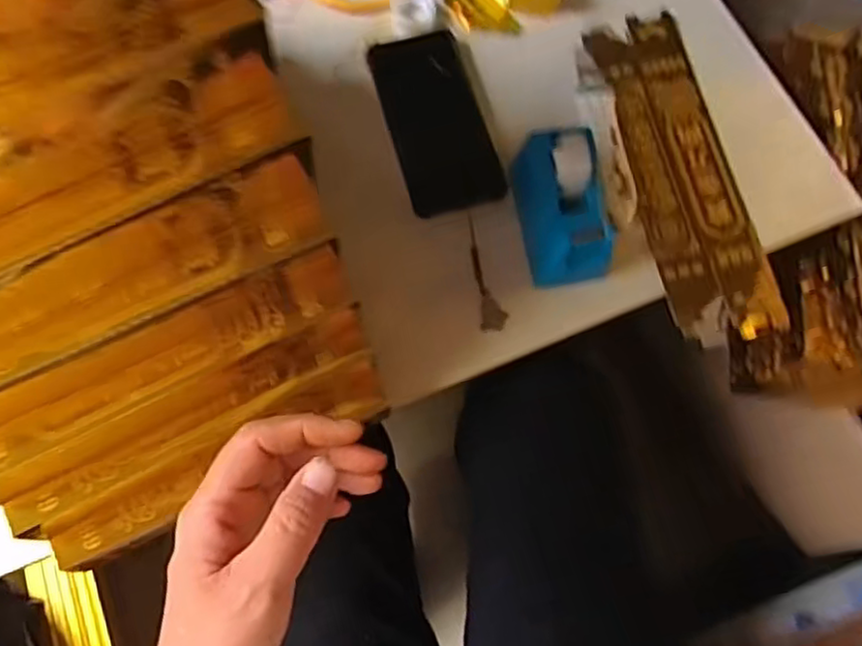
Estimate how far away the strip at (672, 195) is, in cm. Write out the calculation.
Endpoints: (629, 17), (750, 340)
Real size ~ 27.8 cm
Apparent size = sqrt((750 - 629)**2 + (340 - 17)**2) = 345 px
Focal length ~ 680 px
Depth = focal length * real size / apparent size = 680 * 27.8 / 345 = 54.8 cm
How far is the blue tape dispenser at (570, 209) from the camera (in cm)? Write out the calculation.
Endpoints: (543, 130), (579, 283)
Real size ~ 11.7 cm
Apparent size = sqrt((579 - 543)**2 + (283 - 130)**2) = 157 px
Depth = focal length * real size / apparent size = 680 * 11.7 / 157 = 50.7 cm
